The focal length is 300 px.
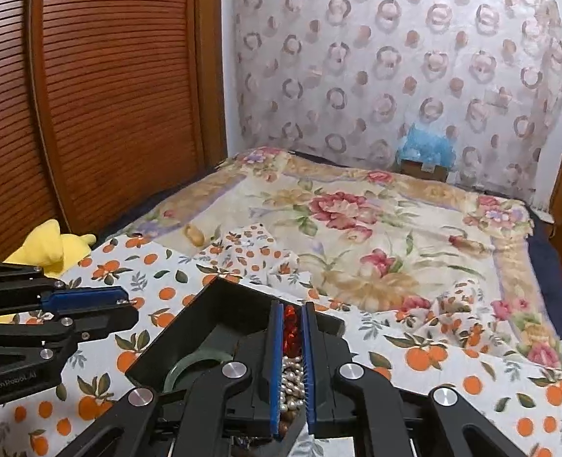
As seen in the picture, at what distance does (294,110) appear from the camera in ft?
6.697

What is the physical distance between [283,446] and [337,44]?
2064 mm

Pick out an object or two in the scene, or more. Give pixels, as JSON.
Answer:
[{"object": "pale green bangle", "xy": [194, 358]}]

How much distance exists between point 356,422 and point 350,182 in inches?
49.13

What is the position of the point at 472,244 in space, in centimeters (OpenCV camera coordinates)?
(62.8, 5.0, 84.4)

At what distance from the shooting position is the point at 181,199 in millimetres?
1034

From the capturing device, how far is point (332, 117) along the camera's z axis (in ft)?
6.422

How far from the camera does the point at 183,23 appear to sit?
99.2 centimetres

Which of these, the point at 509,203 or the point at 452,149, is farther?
the point at 452,149

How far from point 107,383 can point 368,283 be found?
637 mm

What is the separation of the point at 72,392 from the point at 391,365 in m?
0.318

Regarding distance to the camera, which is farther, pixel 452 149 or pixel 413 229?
pixel 452 149

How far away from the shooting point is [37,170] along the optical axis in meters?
0.673

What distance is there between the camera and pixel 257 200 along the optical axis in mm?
1139

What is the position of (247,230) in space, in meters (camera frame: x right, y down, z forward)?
(-0.106, 0.007, 0.937)

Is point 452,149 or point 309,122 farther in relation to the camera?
point 309,122

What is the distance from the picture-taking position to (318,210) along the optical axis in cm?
107.3

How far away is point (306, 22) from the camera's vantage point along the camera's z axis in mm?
1673
